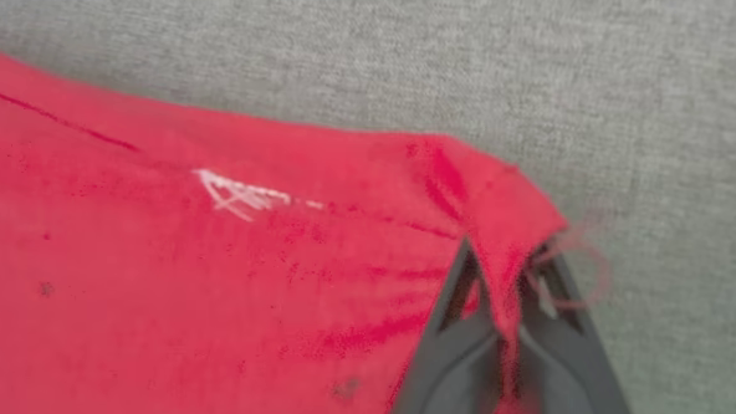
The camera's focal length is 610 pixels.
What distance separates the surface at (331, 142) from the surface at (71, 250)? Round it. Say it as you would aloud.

seven centimetres

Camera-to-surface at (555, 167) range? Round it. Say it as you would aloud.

thirteen centimetres

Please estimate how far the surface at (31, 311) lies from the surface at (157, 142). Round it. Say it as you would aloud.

five centimetres

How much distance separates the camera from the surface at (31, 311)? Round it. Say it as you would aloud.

seventeen centimetres

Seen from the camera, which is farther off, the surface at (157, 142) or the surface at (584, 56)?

the surface at (157, 142)

